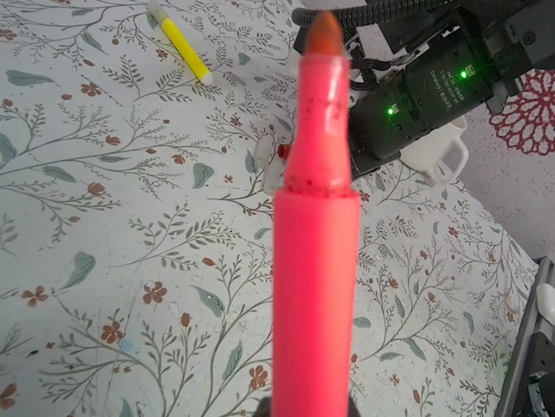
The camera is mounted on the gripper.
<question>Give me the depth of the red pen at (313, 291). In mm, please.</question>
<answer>56 mm.</answer>
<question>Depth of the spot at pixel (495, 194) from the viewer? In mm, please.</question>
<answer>589 mm.</answer>
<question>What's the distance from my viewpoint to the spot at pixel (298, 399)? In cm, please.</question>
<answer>5.9 cm.</answer>
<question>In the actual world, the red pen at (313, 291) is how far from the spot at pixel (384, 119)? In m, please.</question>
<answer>0.253 m.</answer>
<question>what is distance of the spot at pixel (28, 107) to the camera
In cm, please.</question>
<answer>29.8 cm.</answer>
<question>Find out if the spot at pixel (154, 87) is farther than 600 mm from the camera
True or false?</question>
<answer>False.</answer>
